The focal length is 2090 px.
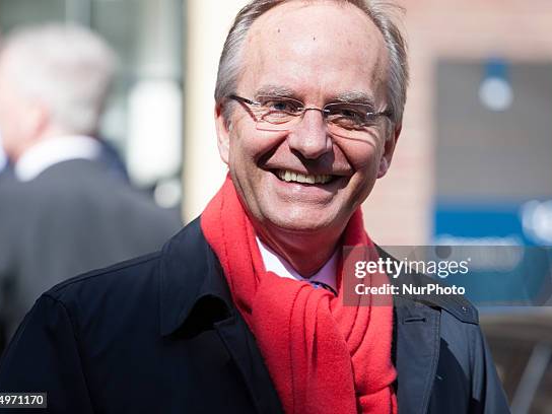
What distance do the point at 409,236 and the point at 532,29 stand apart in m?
1.77

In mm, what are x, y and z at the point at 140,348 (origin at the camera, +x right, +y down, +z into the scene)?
(-232, 242, 3582)

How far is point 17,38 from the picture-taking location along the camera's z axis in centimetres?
653

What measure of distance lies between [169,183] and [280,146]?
322 inches

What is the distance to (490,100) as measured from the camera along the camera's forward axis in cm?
1402

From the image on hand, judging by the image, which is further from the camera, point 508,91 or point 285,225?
point 508,91

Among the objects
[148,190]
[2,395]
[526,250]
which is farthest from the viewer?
[148,190]

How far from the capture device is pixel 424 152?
1389cm

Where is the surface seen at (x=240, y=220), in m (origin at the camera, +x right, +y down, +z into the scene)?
(-0.06, 0.03, 3.85)

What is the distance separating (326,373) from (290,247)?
0.92 ft

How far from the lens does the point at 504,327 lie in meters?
7.06

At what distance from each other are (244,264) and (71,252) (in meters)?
2.04

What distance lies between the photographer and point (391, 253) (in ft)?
13.8

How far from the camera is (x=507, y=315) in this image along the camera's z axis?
7238 mm

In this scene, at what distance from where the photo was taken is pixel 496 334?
23.0 ft

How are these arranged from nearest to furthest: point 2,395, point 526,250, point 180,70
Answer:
point 2,395 < point 526,250 < point 180,70

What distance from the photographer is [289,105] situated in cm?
366

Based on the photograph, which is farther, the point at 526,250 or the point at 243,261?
the point at 526,250

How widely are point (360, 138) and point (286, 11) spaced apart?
0.27 metres

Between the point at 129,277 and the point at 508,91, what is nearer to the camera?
the point at 129,277

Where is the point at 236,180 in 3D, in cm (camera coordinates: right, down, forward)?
(-7, -5, 378)

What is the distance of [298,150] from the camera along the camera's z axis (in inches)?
143

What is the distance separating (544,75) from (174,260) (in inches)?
415
